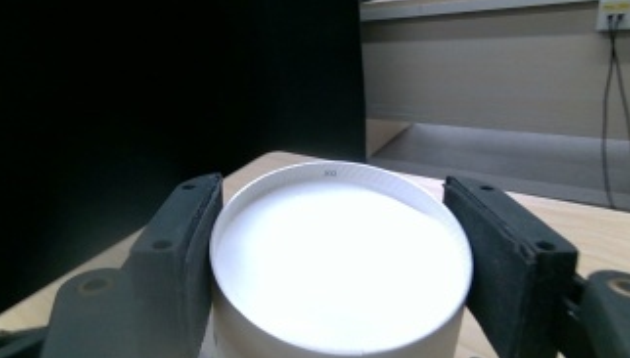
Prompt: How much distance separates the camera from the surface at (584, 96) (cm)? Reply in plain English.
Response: Roughly 134.2 cm.

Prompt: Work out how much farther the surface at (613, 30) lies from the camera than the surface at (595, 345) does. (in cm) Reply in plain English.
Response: Approximately 115.0 cm.

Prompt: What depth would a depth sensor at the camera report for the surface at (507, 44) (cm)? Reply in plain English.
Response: About 139.8 cm from the camera.

